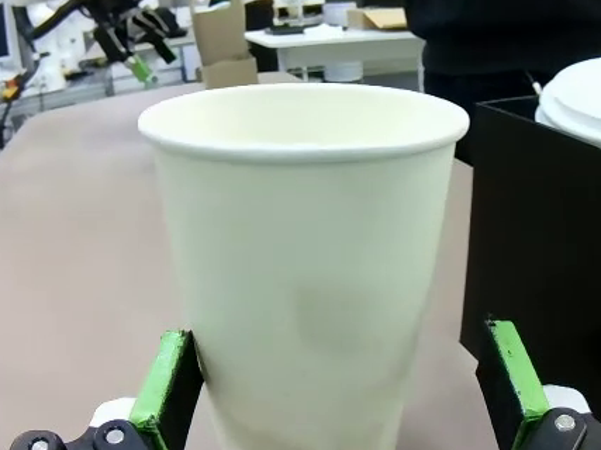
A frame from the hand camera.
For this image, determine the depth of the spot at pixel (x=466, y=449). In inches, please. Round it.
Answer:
9 inches
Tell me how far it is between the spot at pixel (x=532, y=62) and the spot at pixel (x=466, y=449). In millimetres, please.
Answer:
513 millimetres
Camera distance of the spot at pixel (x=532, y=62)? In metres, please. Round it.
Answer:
0.57 metres
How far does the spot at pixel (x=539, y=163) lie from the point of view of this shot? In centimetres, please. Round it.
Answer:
19 centimetres
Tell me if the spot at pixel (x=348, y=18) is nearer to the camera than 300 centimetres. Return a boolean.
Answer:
true
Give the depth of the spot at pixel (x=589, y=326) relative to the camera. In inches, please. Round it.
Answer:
7 inches
